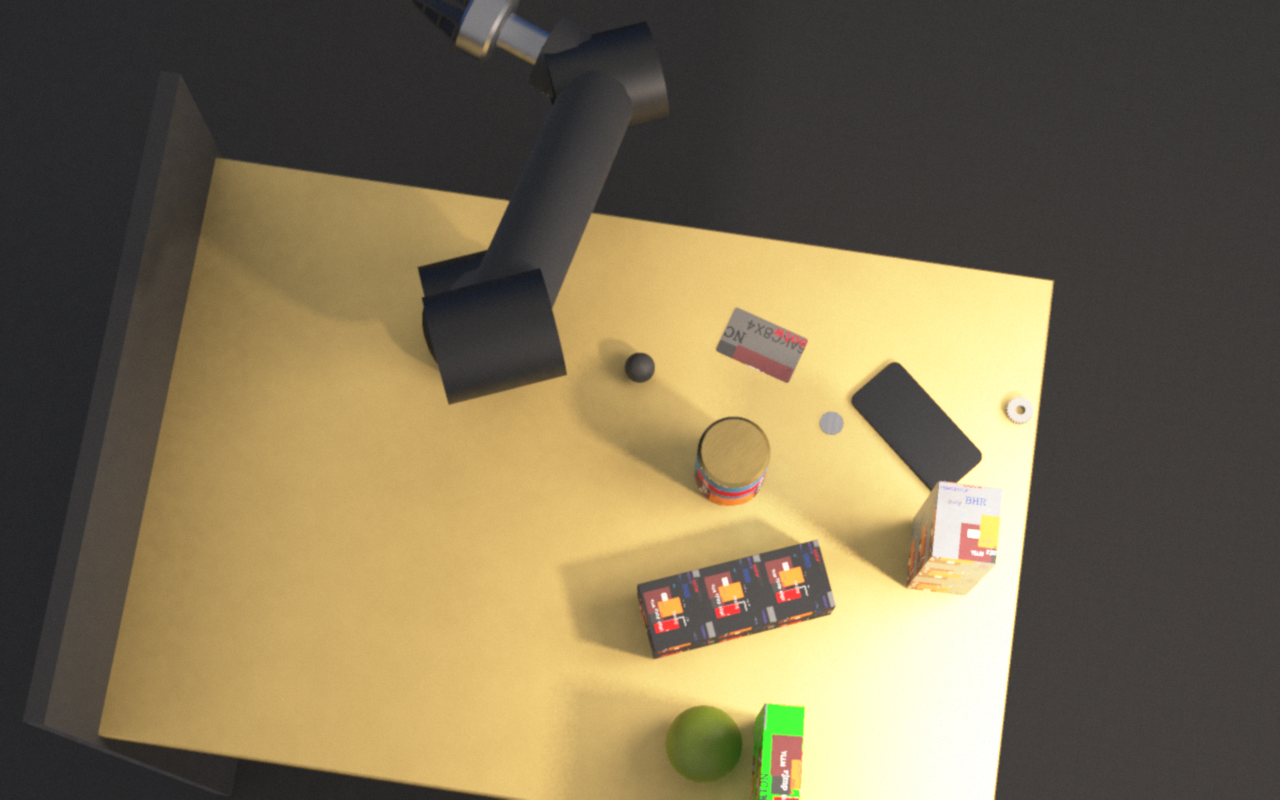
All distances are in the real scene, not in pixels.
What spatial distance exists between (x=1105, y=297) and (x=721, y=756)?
4.302ft

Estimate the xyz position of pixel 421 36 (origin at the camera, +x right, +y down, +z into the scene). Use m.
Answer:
(-0.325, -0.541, 3.441)

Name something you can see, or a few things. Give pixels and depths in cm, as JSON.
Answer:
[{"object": "can", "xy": [731, 461], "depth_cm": 232.7}, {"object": "coin", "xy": [831, 423], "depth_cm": 244.7}]

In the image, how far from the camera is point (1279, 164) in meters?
3.41

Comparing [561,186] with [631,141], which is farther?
[631,141]

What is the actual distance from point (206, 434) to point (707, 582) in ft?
1.82

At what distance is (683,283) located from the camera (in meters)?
2.48

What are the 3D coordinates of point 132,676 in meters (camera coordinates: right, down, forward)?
(-0.523, 0.285, 2.382)

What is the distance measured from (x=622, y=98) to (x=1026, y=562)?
118.4 centimetres

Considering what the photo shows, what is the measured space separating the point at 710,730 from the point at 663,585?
6.04 inches

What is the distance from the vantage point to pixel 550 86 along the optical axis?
241.0cm

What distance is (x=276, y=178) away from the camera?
8.226 ft

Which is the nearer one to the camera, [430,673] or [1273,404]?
[430,673]

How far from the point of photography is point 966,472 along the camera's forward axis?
2.43m

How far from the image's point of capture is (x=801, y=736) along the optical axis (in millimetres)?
2216

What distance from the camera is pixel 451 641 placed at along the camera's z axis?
239.3 centimetres

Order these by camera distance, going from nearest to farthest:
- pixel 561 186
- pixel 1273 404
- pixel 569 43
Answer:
1. pixel 561 186
2. pixel 569 43
3. pixel 1273 404

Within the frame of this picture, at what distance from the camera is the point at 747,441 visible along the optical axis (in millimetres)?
2332
